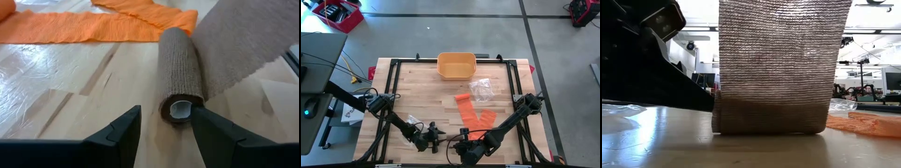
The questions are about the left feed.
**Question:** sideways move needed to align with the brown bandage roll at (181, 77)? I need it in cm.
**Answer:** right by 1.3cm

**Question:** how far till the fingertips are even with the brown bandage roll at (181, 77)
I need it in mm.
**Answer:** 12mm

